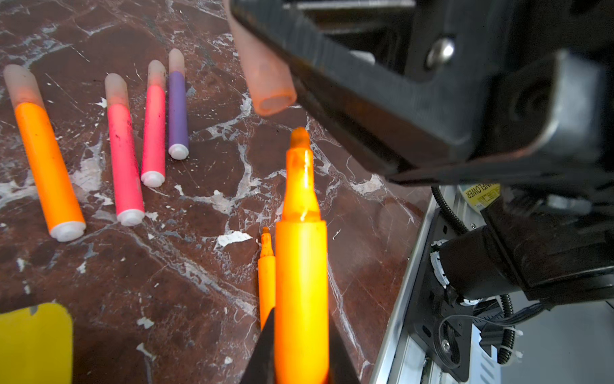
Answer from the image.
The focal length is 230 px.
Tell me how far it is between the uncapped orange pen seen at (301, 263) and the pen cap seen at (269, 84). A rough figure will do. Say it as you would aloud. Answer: five centimetres
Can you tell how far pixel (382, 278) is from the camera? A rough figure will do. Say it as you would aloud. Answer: twenty-four centimetres
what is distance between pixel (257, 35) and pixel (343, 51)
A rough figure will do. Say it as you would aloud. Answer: three centimetres
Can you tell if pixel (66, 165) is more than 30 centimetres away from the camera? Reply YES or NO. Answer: NO
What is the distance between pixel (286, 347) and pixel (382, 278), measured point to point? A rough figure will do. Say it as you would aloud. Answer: twenty centimetres
